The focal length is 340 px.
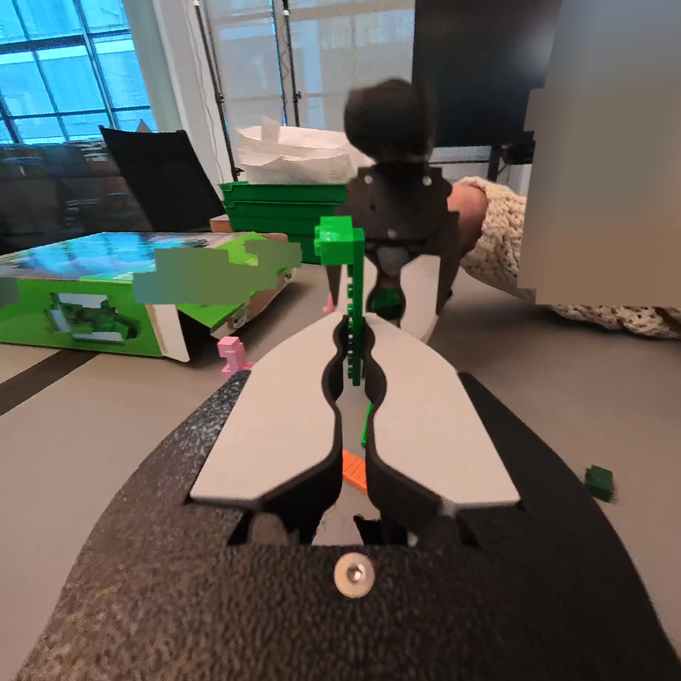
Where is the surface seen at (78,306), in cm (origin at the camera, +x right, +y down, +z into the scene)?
(-24.3, -3.1, 32.2)

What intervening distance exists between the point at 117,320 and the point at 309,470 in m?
0.32

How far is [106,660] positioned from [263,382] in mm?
57

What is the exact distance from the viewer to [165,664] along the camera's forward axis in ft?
0.14

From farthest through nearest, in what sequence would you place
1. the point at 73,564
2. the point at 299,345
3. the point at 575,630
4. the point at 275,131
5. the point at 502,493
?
the point at 275,131 > the point at 73,564 > the point at 299,345 > the point at 502,493 > the point at 575,630

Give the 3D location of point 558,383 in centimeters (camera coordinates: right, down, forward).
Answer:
(17.5, 3.4, 26.5)

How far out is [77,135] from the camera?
12.977 ft

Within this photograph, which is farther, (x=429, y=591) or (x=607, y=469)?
(x=607, y=469)

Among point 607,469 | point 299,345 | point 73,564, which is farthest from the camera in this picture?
point 607,469

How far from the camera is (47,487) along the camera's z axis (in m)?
0.20

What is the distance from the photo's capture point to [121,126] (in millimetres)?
3913

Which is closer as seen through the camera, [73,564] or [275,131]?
[73,564]

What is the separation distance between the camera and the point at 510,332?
341 millimetres

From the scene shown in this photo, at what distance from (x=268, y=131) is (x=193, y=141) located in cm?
408.6

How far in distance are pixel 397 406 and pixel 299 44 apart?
4.52m

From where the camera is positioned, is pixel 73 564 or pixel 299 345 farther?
pixel 73 564

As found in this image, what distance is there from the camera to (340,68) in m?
3.46

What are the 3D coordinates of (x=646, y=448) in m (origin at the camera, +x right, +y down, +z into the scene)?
(0.190, 0.067, 0.203)

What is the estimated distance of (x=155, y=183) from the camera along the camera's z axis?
1.21 m

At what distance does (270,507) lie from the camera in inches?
2.51

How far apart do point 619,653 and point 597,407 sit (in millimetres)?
248

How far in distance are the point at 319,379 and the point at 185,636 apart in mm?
58

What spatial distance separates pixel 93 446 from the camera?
234 mm
